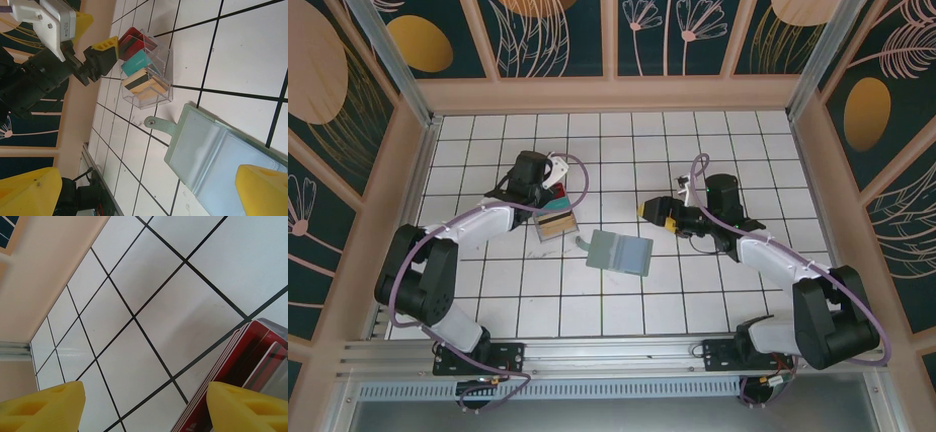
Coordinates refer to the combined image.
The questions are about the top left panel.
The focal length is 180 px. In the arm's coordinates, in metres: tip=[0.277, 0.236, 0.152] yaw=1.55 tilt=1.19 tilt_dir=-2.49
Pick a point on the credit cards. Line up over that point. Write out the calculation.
Credit cards: at (137, 63)
Where the gripper would land: (275, 173)
Error right in the image ≈ -0.150 m
Error up in the image ≈ 0.186 m
Image right, in the arm's axes = (cos(yaw), sin(yaw)) = (cos(1.55), sin(1.55)) = (0.021, 1.000)
Image up, in the arm's axes = (-sin(yaw), cos(yaw)) = (-1.000, 0.021)
Move = error right × image right + error up × image up = -0.150 × (0.021, 1.000) + 0.186 × (-1.000, 0.021) = (-0.189, -0.146) m
New position = tip + move = (0.277, 0.236) + (-0.189, -0.146) = (0.088, 0.090) m
Distance to move = √((-0.189)² + (-0.146)²) = 0.239 m
Already lined up (within 0.02 m)? 0.239 ≥ 0.02, so no
